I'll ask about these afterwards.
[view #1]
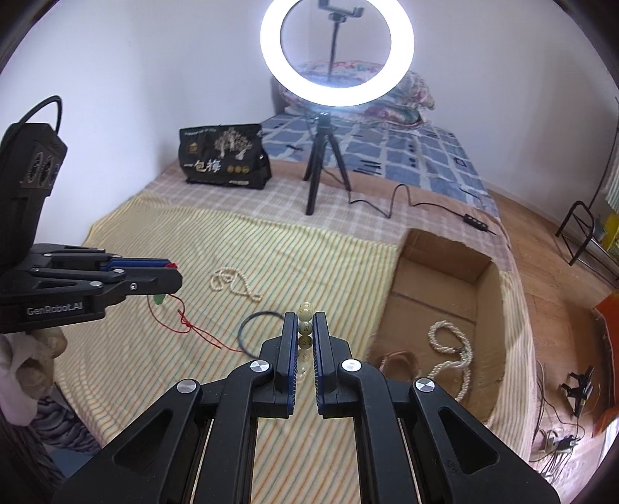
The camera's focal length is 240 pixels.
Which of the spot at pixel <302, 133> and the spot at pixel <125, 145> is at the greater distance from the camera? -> spot at pixel <302, 133>
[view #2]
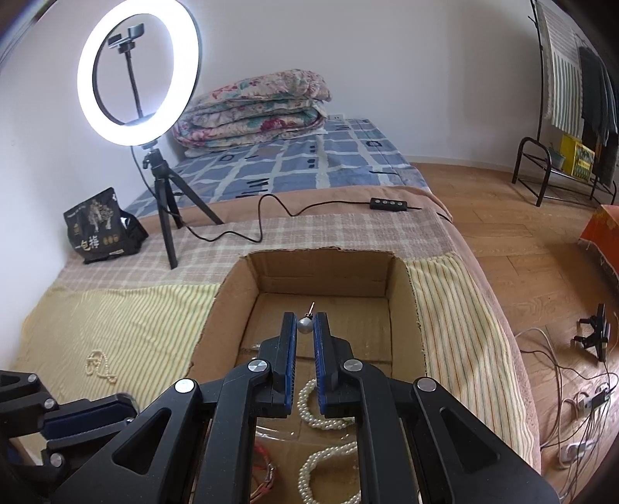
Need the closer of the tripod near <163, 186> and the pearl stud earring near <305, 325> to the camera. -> pearl stud earring
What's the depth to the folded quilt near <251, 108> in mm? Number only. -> 876
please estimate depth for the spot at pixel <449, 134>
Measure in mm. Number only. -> 1241
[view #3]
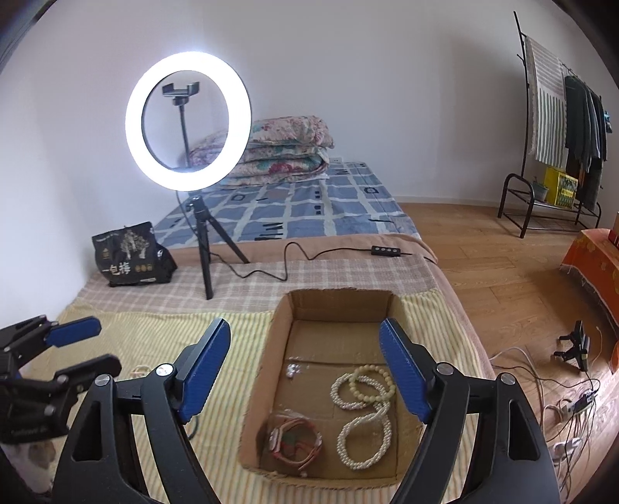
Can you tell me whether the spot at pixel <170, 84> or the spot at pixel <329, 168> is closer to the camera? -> spot at pixel <170, 84>
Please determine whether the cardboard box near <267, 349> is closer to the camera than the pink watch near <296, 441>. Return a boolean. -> false
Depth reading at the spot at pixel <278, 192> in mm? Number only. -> 1009
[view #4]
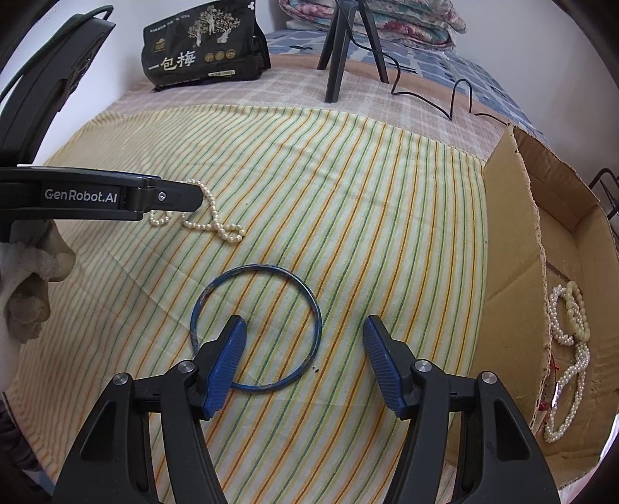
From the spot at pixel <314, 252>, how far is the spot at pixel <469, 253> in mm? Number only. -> 108
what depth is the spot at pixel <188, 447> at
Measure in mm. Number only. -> 39
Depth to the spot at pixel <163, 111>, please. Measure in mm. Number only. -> 237
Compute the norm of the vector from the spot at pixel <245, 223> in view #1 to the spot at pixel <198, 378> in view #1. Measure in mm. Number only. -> 287
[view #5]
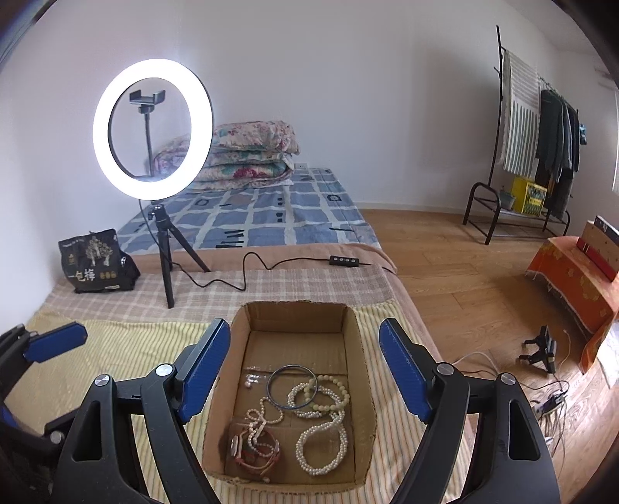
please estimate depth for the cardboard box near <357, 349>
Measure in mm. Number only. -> 293
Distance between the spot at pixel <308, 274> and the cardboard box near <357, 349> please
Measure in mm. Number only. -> 249
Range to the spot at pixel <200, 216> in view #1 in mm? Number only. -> 454
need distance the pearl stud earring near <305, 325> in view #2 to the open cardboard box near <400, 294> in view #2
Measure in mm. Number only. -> 123
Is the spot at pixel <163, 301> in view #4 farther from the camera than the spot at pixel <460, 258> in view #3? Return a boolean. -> false
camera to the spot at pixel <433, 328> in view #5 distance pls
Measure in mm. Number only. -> 777
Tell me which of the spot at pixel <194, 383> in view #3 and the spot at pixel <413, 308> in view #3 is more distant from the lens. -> spot at pixel <413, 308> in view #3
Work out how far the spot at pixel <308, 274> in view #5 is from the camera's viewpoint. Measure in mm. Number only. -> 518
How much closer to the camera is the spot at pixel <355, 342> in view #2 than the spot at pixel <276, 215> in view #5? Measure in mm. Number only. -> 622
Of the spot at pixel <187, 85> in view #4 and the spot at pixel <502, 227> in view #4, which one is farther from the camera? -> spot at pixel <187, 85> in view #4
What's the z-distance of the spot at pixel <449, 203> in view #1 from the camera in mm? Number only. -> 513
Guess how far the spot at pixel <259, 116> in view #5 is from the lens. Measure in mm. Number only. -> 1344
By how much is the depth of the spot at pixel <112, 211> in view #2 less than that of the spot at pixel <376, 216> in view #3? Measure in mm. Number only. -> 368
